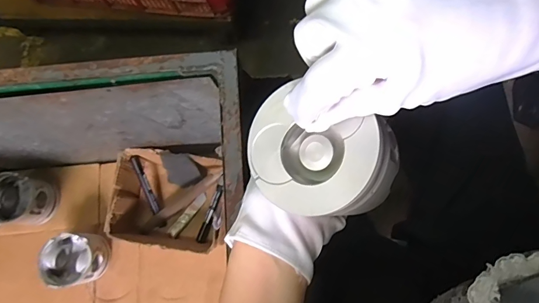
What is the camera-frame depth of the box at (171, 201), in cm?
73.4
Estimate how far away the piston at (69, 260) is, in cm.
71.6
